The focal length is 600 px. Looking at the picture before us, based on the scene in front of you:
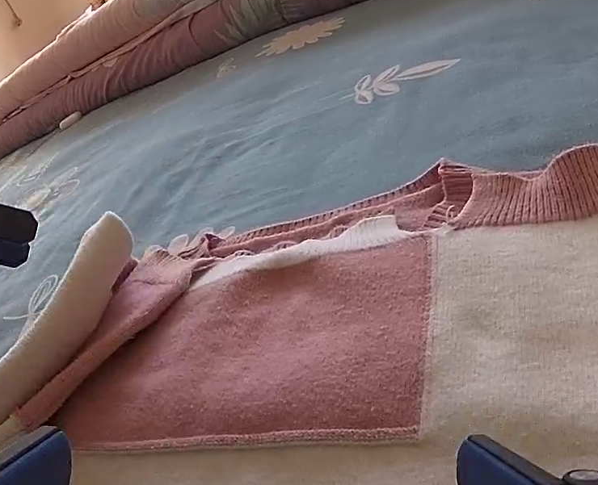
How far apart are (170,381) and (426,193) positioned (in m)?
0.18

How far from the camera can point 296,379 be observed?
252 mm

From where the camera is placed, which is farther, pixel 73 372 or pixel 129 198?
pixel 129 198

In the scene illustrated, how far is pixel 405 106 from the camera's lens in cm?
51.0

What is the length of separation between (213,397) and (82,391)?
100 millimetres

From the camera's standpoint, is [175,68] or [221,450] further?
[175,68]

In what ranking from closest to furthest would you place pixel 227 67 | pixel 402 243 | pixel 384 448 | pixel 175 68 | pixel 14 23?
pixel 384 448, pixel 402 243, pixel 227 67, pixel 175 68, pixel 14 23

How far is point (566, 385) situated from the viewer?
0.20 metres

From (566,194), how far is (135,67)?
1.03 m

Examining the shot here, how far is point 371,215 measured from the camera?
37.1 centimetres

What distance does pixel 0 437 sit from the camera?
27.0 cm

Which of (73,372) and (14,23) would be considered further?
(14,23)

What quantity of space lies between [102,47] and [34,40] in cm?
172.3

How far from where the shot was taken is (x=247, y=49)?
1.00 metres

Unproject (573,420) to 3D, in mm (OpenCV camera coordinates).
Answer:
(93, 58, 183)

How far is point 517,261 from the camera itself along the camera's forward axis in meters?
0.26

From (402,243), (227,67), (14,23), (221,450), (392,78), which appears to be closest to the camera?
(221,450)

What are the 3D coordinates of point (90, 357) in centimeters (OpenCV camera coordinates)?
(-11.2, 6.1, 30.9)

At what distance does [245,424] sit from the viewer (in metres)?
0.25

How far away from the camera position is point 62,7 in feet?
8.61

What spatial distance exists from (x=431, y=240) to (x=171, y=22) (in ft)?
3.15

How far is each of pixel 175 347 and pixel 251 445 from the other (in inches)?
3.54

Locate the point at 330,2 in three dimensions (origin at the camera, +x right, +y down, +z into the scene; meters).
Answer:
(0.056, -0.410, 0.976)
